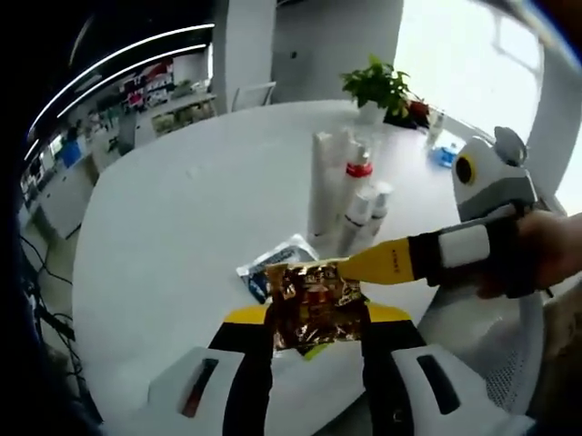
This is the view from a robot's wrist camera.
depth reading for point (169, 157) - 507 millimetres
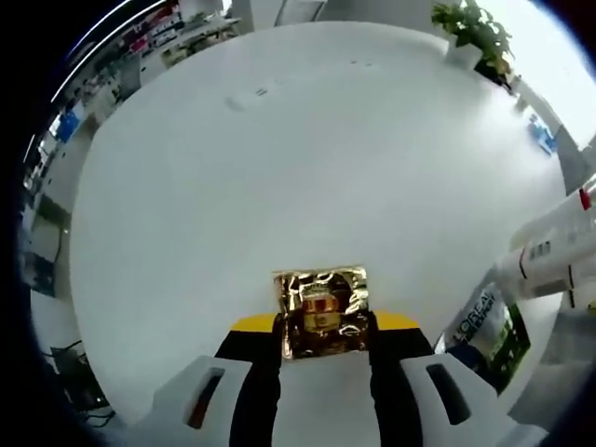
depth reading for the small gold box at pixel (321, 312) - 128 millimetres
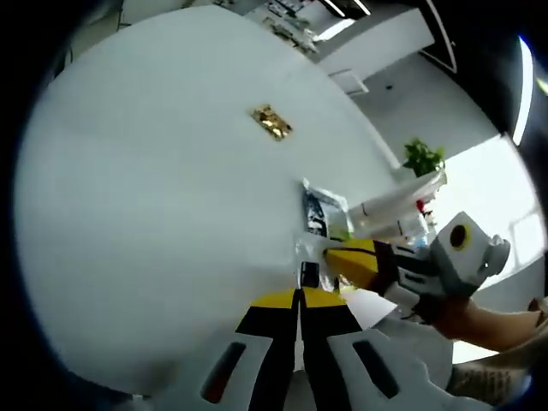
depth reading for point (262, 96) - 267 millimetres
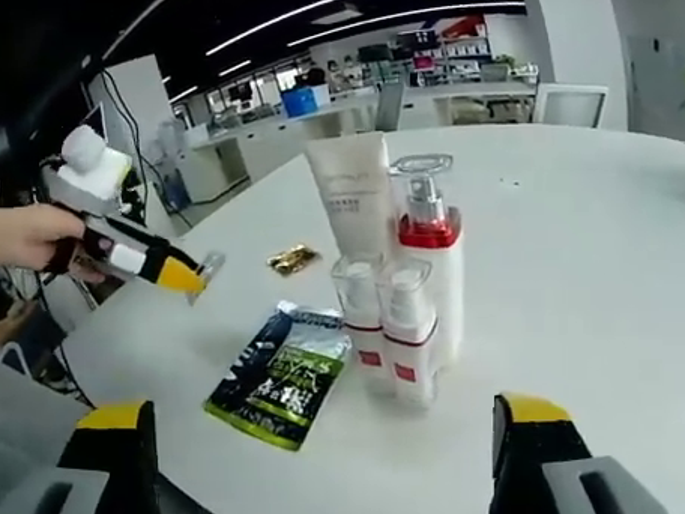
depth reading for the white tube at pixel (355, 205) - 210 millimetres
